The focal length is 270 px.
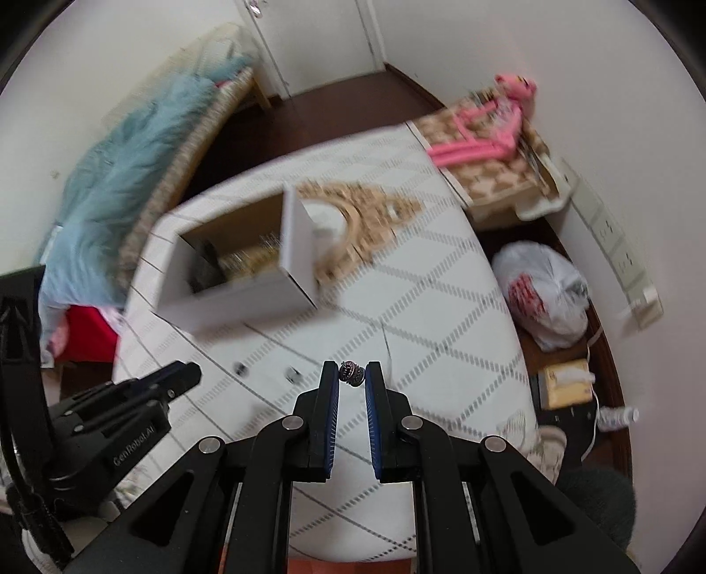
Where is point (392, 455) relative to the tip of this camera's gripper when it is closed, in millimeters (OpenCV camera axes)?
(11, 7, -63)

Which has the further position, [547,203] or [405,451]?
[547,203]

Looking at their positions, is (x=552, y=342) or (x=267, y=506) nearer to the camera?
(x=267, y=506)

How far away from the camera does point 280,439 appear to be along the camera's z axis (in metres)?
0.07

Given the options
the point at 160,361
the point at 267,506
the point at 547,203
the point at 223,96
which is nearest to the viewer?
the point at 267,506

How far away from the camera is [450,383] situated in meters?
0.21

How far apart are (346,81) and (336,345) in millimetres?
2417

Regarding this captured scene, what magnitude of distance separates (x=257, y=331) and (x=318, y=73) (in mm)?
2400

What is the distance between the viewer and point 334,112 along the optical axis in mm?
1435

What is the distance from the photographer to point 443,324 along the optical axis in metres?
0.24

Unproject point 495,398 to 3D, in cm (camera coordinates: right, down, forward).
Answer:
(12.1, 8.1, 19.4)

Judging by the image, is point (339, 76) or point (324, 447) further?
point (339, 76)

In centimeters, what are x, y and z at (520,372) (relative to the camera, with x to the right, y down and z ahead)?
(14.7, 6.2, 19.7)

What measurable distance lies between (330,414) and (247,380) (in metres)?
0.21

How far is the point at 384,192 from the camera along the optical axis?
331 millimetres

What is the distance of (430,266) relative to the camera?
10.48 inches

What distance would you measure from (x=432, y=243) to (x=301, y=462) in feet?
0.85

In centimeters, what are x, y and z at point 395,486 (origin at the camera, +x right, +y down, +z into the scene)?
(3.6, 15.1, 18.2)

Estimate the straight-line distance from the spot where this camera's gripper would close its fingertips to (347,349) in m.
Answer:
0.12

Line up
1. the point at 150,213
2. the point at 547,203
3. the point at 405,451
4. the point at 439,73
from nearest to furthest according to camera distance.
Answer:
the point at 405,451 < the point at 547,203 < the point at 150,213 < the point at 439,73

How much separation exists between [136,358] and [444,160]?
2.673ft

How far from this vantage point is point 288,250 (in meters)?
0.23

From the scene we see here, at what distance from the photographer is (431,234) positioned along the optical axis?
0.929 ft

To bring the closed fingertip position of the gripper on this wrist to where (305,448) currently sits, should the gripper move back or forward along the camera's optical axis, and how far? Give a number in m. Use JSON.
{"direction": "back", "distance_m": 0.060}

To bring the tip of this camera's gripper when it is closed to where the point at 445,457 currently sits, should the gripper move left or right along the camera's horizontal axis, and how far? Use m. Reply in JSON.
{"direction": "right", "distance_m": 0.023}

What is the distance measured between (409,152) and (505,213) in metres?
0.37

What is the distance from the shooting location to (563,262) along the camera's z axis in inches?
19.24
